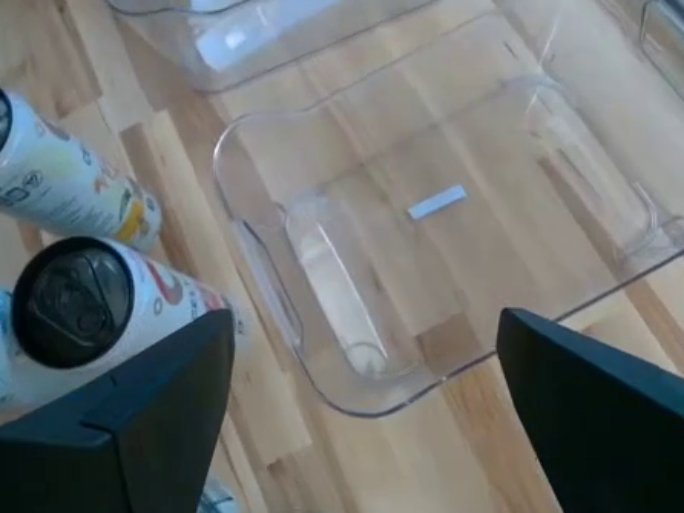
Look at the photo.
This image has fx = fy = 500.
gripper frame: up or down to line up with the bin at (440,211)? Down.
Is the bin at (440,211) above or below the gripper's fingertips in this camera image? Above.
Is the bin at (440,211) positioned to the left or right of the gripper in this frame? Right.
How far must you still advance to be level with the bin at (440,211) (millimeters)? 238 millimeters.
